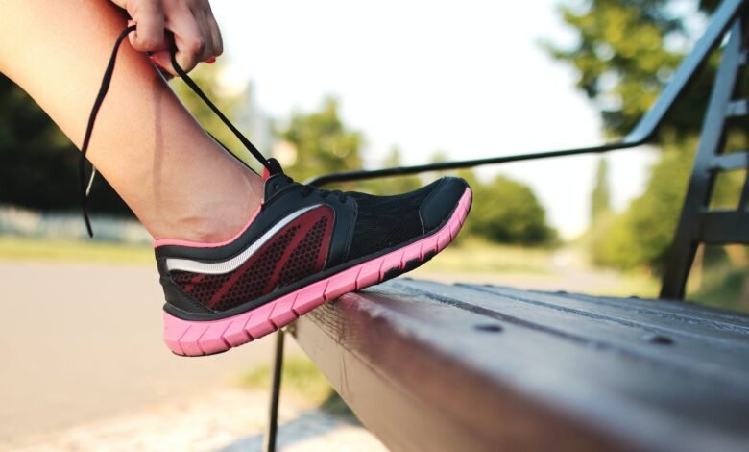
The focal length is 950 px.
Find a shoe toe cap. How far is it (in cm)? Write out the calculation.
Location: (442, 202)
Edges: (423, 228), (460, 178)
Size in the image = sqrt((460 - 423)^2 + (228 - 178)^2) = 62 px
Actual size ≈ 4.8 cm
Depth = focal length * actual size / size in the image = 950 * 4.8 / 62 = 73.5 cm
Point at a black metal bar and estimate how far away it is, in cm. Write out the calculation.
Location: (462, 164)
Edges: (306, 182), (640, 144)
Size in the image = sqrt((640 - 306)^2 + (182 - 144)^2) = 336 px
Actual size ≈ 39.8 cm
Depth = focal length * actual size / size in the image = 950 * 39.8 / 336 = 112.5 cm
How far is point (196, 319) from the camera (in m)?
0.701
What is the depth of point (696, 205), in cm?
115.9
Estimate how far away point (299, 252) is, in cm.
70.6
